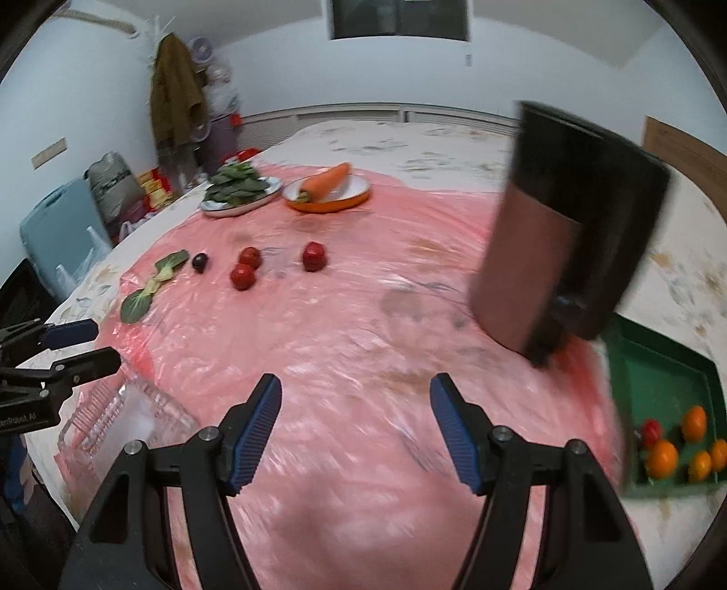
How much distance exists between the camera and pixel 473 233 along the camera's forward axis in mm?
392

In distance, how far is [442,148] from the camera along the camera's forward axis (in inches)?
31.66

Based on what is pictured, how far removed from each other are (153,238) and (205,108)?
1456 mm

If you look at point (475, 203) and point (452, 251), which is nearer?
point (452, 251)

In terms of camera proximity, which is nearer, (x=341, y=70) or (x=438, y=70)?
(x=438, y=70)

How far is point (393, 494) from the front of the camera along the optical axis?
0.495ft

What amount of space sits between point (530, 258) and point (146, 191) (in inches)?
78.42

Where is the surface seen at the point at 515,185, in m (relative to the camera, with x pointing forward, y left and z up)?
(0.196, -0.137, 0.102)

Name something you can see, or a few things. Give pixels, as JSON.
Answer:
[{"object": "green tray", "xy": [664, 385]}]

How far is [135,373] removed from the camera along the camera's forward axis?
22.6cm

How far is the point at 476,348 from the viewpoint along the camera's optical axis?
10.09 inches

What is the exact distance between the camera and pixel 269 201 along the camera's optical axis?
515mm

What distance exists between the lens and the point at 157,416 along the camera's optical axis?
20.0 centimetres

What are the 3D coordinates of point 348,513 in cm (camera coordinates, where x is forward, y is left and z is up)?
(14.2, 0.5, -13.3)

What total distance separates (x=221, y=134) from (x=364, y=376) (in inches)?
88.08

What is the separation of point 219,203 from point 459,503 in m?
0.60

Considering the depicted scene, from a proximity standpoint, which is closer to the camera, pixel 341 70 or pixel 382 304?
pixel 382 304

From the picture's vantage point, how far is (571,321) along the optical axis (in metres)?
0.17
